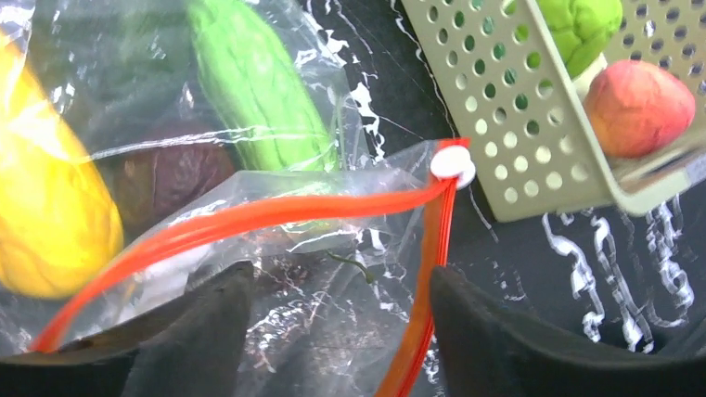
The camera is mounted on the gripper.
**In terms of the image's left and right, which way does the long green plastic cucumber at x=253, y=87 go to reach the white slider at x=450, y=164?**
Right.

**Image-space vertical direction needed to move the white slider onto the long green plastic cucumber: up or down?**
Up.

